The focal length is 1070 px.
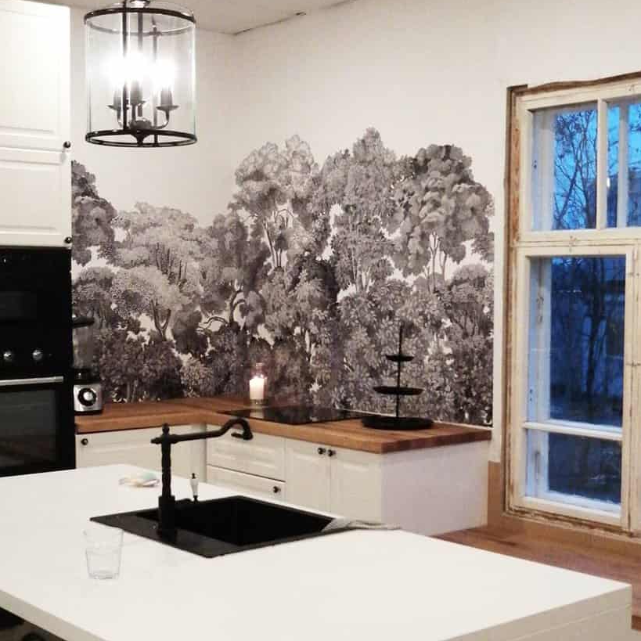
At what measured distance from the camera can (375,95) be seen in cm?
488

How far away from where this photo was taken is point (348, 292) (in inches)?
198

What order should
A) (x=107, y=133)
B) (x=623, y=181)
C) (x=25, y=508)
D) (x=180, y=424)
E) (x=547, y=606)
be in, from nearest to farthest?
(x=547, y=606) < (x=107, y=133) < (x=25, y=508) < (x=623, y=181) < (x=180, y=424)

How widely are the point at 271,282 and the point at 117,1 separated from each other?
155 centimetres

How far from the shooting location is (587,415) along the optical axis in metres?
4.10

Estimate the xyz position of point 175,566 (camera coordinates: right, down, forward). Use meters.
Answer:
(-0.32, 0.54, 2.33)

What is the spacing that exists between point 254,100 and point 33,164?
146 centimetres

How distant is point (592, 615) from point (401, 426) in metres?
2.31

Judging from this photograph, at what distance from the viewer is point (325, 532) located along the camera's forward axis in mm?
2653

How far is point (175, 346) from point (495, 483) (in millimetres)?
1984

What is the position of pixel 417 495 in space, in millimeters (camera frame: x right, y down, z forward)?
(381, 685, 4195)

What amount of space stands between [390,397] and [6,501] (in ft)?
7.19

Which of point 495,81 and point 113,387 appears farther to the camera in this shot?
point 113,387

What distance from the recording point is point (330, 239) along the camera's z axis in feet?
16.8

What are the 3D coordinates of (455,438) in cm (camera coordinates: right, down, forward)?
(54, 47, 427)

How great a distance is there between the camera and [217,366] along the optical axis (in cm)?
572

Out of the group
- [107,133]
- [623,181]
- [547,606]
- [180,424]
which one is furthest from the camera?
[180,424]

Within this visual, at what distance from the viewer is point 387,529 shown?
269 centimetres

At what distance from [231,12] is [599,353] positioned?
2484mm

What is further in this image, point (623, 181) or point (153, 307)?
point (153, 307)

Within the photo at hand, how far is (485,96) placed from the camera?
14.3 feet

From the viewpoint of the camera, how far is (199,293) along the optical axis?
5626mm

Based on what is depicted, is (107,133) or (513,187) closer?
(107,133)
